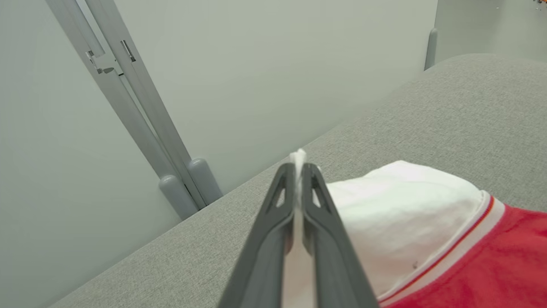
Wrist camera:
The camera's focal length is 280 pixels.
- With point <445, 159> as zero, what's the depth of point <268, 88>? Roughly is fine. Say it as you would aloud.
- thirty-six centimetres
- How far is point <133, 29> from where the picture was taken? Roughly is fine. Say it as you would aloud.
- forty-five centimetres
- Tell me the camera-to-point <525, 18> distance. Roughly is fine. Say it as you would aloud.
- one hundred fifty-five centimetres
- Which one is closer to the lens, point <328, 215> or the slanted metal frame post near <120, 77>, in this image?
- point <328, 215>
